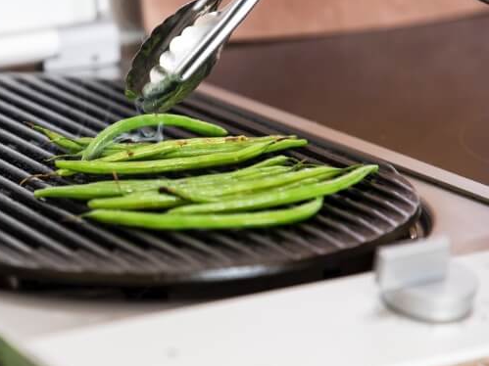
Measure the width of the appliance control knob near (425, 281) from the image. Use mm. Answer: 42 millimeters
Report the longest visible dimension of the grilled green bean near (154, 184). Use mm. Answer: 113 millimeters
